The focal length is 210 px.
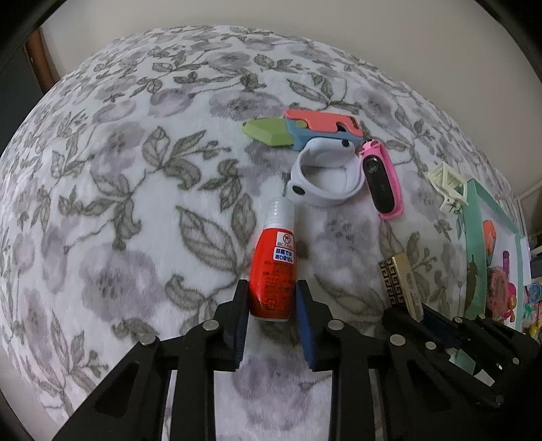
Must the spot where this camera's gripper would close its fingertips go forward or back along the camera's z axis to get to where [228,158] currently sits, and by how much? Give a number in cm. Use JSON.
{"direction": "forward", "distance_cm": 2.5}

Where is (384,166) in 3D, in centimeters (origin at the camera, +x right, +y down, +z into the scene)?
(8.2, -4.8, 12.9)

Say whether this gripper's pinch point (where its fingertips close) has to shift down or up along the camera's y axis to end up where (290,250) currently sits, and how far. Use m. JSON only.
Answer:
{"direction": "up", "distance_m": 0.025}

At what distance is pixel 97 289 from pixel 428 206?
12.20 inches

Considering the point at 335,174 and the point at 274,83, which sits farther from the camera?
the point at 274,83

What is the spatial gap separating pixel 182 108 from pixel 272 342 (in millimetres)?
221

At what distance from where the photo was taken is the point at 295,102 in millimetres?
190

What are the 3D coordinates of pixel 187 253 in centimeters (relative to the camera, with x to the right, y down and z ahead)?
(-5.4, 1.3, 13.0)

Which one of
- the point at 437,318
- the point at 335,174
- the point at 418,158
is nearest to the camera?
the point at 437,318

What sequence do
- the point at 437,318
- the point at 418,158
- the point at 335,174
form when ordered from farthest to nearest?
the point at 418,158, the point at 335,174, the point at 437,318

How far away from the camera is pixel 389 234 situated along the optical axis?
6.08 inches

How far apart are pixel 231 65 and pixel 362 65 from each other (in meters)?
0.24

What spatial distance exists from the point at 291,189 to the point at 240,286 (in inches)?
3.21

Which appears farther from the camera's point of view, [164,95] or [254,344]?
[164,95]

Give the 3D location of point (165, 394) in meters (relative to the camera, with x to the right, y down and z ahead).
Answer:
(-0.040, 0.061, 0.053)

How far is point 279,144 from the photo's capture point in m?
0.16

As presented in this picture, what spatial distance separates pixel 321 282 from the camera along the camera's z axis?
13.5 centimetres

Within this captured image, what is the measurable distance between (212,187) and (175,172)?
0.03 m

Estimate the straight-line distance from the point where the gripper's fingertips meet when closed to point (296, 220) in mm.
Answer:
51

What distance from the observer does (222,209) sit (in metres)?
0.14

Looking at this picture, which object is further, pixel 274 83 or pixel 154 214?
pixel 274 83

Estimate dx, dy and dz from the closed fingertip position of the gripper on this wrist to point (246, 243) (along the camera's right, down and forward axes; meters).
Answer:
(-0.016, -0.028, 0.006)

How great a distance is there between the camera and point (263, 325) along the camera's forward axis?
0.400 ft

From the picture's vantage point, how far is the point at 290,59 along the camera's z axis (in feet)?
0.74

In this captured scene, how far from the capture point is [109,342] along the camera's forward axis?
10.0 cm

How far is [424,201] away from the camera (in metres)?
0.17

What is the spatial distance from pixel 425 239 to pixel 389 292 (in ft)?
0.26
